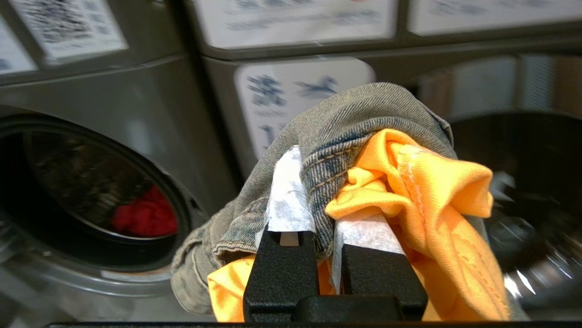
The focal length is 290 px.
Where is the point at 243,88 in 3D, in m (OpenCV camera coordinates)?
(-0.059, -0.095, 0.370)

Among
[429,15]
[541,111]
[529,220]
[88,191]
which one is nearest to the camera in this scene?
[429,15]

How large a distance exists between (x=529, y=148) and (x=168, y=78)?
48.1 centimetres

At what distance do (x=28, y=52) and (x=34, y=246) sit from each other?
577 millimetres

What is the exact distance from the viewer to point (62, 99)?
405 millimetres

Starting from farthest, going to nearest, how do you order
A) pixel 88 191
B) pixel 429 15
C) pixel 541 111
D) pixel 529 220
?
pixel 88 191 → pixel 529 220 → pixel 541 111 → pixel 429 15

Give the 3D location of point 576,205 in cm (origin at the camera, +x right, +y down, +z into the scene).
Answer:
(42.8, 6.1, 43.2)

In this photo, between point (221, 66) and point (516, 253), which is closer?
point (221, 66)

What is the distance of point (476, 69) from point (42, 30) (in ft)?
1.63

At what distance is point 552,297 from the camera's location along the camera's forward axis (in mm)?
583

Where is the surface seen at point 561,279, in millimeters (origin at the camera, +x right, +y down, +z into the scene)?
(507, 215, 540)

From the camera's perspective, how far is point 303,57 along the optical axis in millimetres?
328

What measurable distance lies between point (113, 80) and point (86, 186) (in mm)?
654

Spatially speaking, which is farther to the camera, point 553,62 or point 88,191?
point 88,191

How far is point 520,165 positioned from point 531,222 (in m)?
0.14

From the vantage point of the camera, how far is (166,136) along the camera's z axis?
44.5 centimetres

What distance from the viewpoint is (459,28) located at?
0.941 feet

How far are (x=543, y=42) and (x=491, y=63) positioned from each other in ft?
0.15

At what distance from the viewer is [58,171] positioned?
0.78 m

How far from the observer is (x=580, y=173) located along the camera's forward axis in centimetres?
39.4

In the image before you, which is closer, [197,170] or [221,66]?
[221,66]

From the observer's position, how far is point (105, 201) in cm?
90.7

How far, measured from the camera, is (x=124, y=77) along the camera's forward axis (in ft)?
1.26
